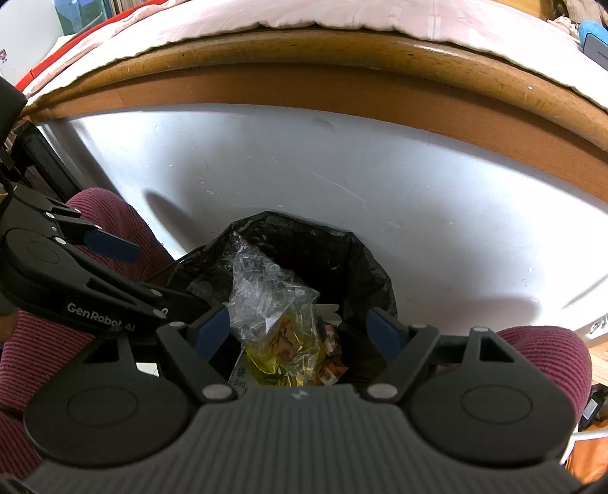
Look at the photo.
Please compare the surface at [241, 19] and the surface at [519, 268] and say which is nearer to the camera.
the surface at [241, 19]
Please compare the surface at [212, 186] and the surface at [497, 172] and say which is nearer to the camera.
the surface at [497, 172]
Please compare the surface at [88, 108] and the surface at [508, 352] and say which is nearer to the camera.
the surface at [508, 352]
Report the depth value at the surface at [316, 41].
around 12.6 centimeters
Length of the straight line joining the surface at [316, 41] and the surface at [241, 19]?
around 5.9 centimeters
